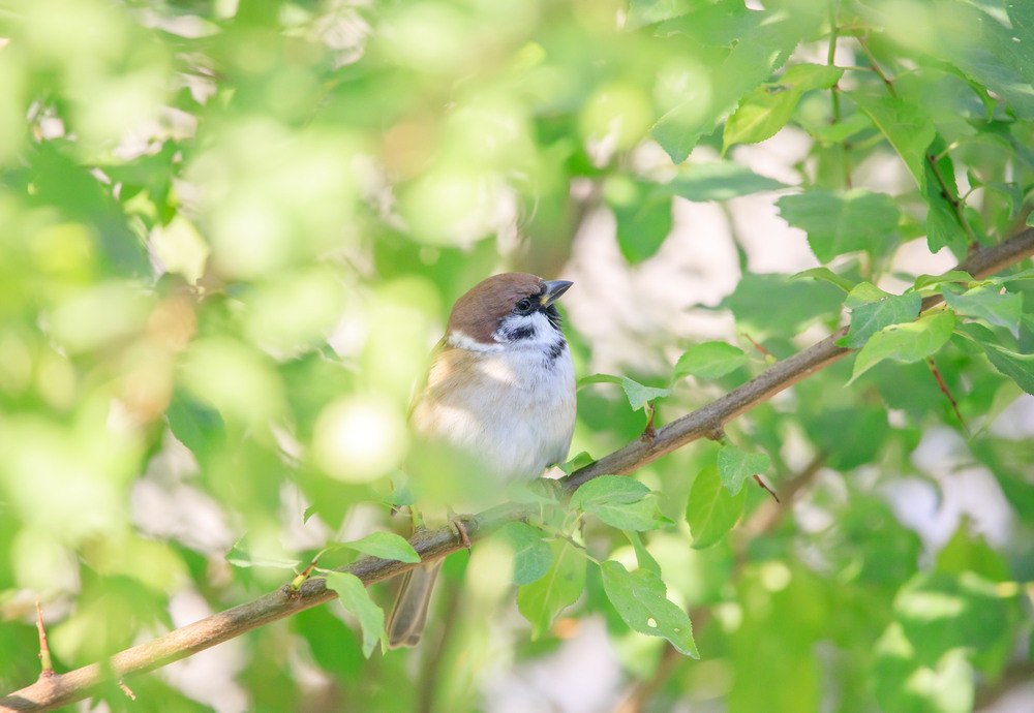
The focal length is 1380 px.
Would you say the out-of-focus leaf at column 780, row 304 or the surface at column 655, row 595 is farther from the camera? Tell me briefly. The out-of-focus leaf at column 780, row 304.
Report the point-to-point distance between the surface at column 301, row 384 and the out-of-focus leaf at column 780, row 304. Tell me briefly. Best guess: 177 millimeters.
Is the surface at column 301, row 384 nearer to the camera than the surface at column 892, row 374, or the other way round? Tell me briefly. The nearer one is the surface at column 301, row 384.
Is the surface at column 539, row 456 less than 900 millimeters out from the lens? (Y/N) Y
